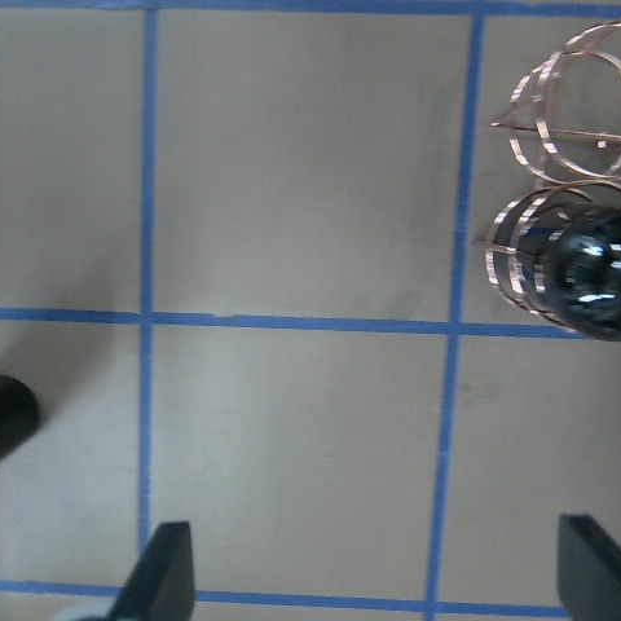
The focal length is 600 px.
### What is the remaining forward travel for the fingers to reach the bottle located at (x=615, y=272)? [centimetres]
13.3 centimetres.

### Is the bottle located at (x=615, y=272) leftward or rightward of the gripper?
Right.

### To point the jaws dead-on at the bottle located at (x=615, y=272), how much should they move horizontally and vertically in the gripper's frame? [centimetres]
12.4 centimetres right / 6.4 centimetres up.

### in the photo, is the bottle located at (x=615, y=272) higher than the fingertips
Yes.

